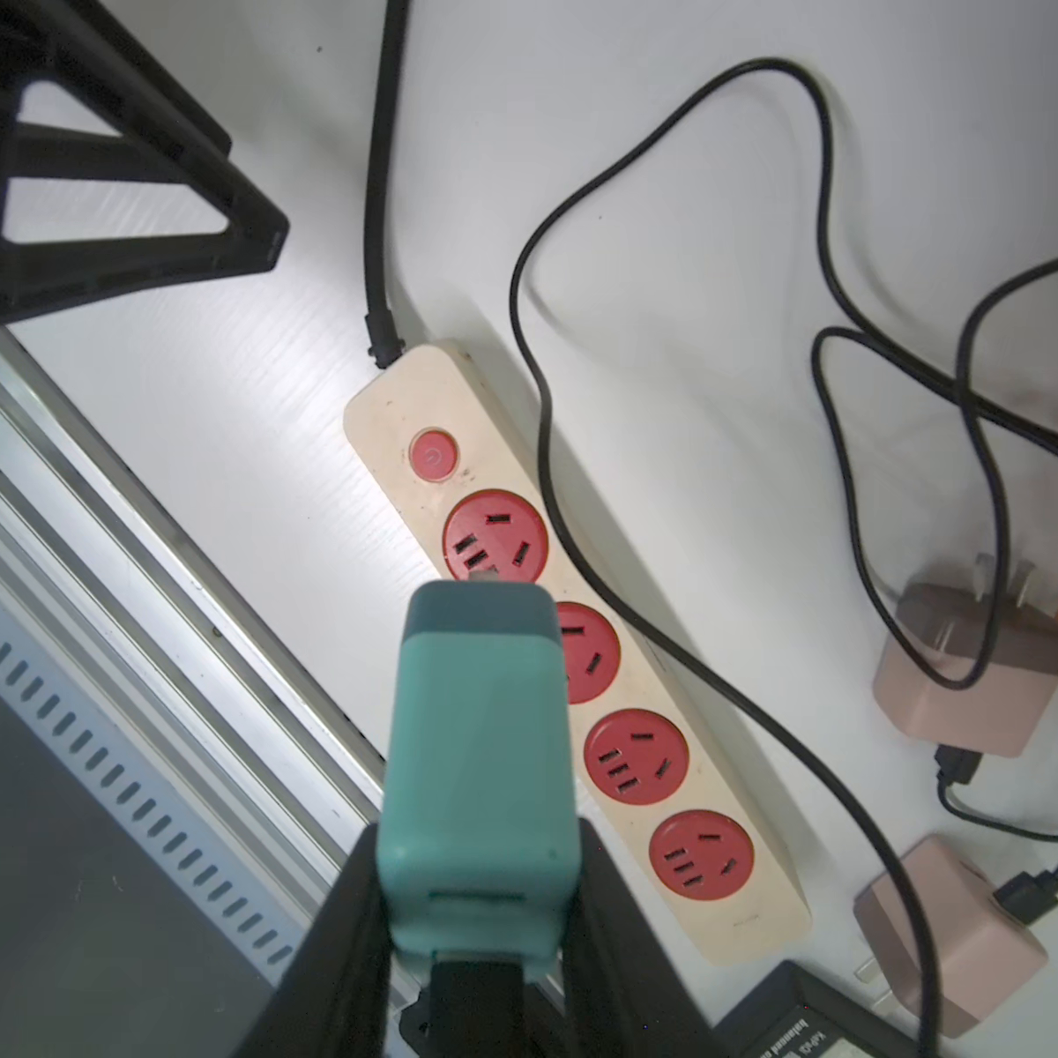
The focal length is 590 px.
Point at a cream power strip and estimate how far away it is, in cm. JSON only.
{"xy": [435, 438], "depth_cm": 19.6}
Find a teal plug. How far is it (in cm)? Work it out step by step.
Position in the image: (475, 821)
Endpoints: (386, 770), (573, 785)
Size in pixels = √((573 − 386)² + (785 − 770)²) = 188 px
Physical size ≈ 2.5 cm
Distance from the camera = focal length × physical size / size in pixels = 590 × 2.5 / 188 = 7.8 cm
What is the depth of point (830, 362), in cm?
19.9
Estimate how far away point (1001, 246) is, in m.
0.18
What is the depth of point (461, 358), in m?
0.20
